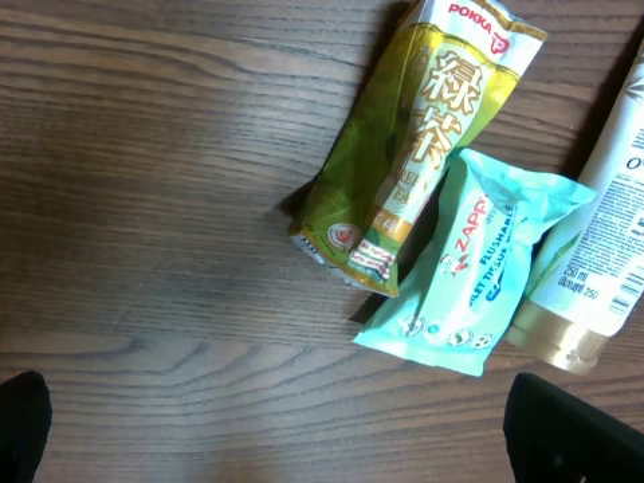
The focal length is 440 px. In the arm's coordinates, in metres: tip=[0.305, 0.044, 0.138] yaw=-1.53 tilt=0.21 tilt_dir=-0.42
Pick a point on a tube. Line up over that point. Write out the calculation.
Tube: pixel (607, 246)
Spot straight below the gripper: (243, 234)
Offset right in the image ≈ 0.178 m
Offset up in the image ≈ 0.001 m
Image right, in the arm's axes = (cos(yaw), sin(yaw)) = (cos(-1.53), sin(-1.53)) = (0.041, -0.999)
Image up, in the arm's axes = (-sin(yaw), cos(yaw)) = (0.999, 0.041)
Move = offset right × image right + offset up × image up = 0.178 × (0.041, -0.999) + 0.001 × (0.999, 0.041) = (0.008, -0.178) m
New position = tip + move = (0.305, 0.044) + (0.008, -0.178) = (0.313, -0.134) m
Distance to move = √(0.008² + (-0.178)²) = 0.178 m
Lined up to begin with (within 0.02 m)? 0.178 ≥ 0.02, so no
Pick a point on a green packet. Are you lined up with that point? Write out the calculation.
Green packet: pixel (439, 326)
Spot straight below the gripper: (243, 234)
Offset right in the image ≈ 0.101 m
Offset up in the image ≈ -0.044 m
Image right, in the arm's axes = (cos(yaw), sin(yaw)) = (cos(-1.53), sin(-1.53)) = (0.041, -0.999)
Image up, in the arm's axes = (-sin(yaw), cos(yaw)) = (0.999, 0.041)
Move = offset right × image right + offset up × image up = 0.101 × (0.041, -0.999) + (-0.044) × (0.999, 0.041) = (-0.040, -0.103) m
New position = tip + move = (0.305, 0.044) + (-0.040, -0.103) = (0.265, -0.059) m
Distance to move = √((-0.040)² + (-0.103)²) = 0.110 m
Lined up (within 0.02 m)? 0.110 ≥ 0.02, so no
